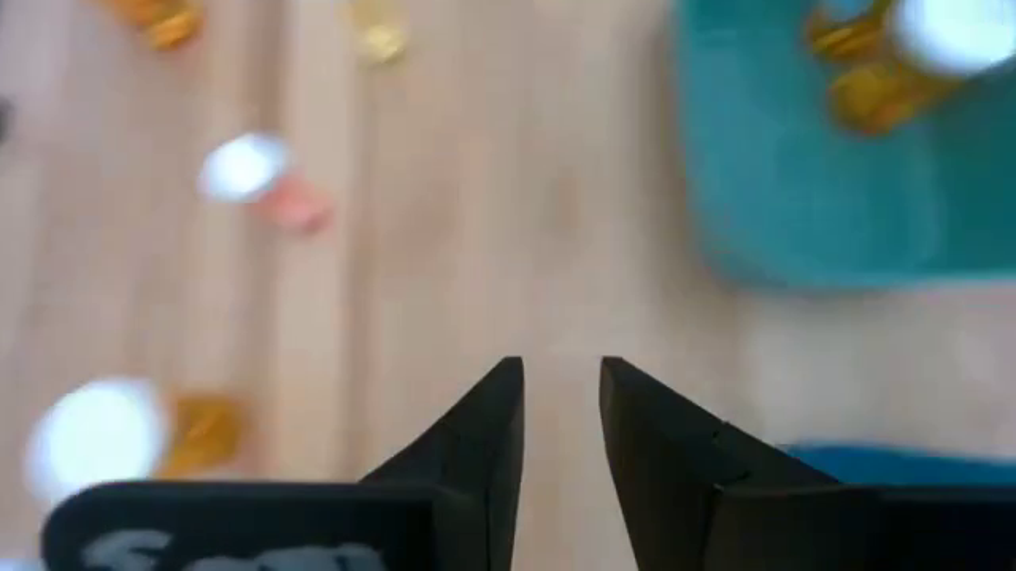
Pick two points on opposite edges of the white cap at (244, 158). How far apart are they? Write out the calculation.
True size ≈ 2.8 cm
Edge pixels: (244, 135), (244, 200)
Size in the image = 200 − 135 = 65 px
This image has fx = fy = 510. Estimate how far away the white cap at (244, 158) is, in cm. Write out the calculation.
Depth = focal length × true size / size in the image = 510 × 2.8 / 65 = 22.0 cm
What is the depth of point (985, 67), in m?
0.192
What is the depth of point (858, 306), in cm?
24.3
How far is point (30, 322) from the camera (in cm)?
26.7
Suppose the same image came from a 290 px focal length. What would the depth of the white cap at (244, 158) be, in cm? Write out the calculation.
Depth = focal length × true size / size in the image = 290 × 2.8 / 65 = 12.5 cm
